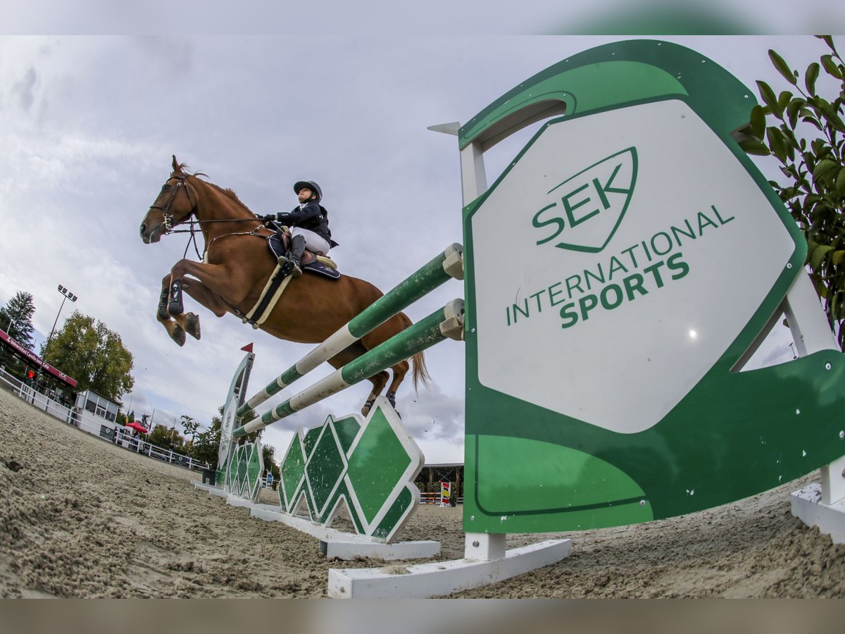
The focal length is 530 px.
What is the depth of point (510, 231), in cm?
205.6
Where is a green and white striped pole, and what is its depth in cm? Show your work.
Location: (368, 320)
Edge pixels: (235, 413), (461, 253)
Apparent size = sqrt((461 - 235)^2 + (413 - 253)^2) = 277 px
Physical size: about 146.5 cm
Distance = focal length * physical size / apparent size = 530 * 146.5 / 277 = 280.3 cm
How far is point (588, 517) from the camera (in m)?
1.601
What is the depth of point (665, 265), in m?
1.615
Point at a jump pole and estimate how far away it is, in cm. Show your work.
Location: (370, 363)
Edge pixels: (233, 438), (463, 311)
Apparent size = sqrt((463 - 233)^2 + (438 - 311)^2) = 263 px
Physical size: about 130.9 cm
Distance = focal length * physical size / apparent size = 530 * 130.9 / 263 = 263.8 cm
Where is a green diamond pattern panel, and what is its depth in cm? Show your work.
Location: (355, 472)
Edge pixels: (282, 470), (417, 473)
Apparent size = sqrt((417 - 282)^2 + (473 - 470)^2) = 135 px
Physical size: about 68.4 cm
Distance = focal length * physical size / apparent size = 530 * 68.4 / 135 = 268.5 cm
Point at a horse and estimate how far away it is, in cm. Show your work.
Location: (251, 274)
Edge pixels: (149, 210), (426, 383)
Apparent size = sqrt((426 - 149)^2 + (383 - 210)^2) = 327 px
Physical size: about 268.6 cm
Distance = focal length * physical size / apparent size = 530 * 268.6 / 327 = 435.3 cm
